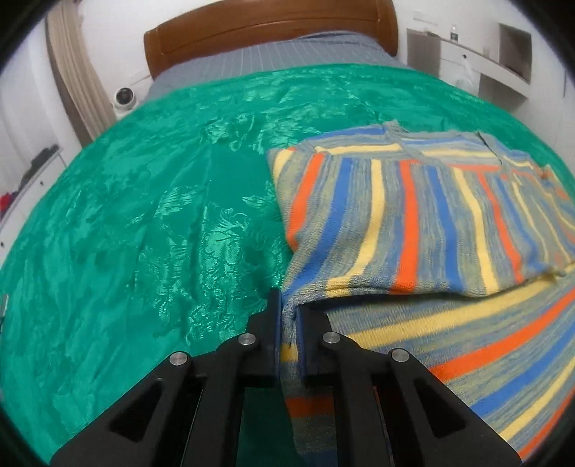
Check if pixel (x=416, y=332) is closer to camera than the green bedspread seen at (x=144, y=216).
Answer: Yes.
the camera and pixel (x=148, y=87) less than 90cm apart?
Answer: No.
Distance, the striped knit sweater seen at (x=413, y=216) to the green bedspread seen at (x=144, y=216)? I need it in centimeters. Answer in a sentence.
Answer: Measured in 3D, the distance from the striped knit sweater seen at (x=413, y=216) to the green bedspread seen at (x=144, y=216) is 20.7cm.
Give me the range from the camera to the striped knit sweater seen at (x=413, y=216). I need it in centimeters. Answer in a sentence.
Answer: The striped knit sweater seen at (x=413, y=216) sits 12.2cm from the camera.
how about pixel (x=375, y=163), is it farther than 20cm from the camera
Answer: No.
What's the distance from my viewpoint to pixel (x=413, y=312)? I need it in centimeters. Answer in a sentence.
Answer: The estimated depth of pixel (x=413, y=312) from the camera is 8.7cm.
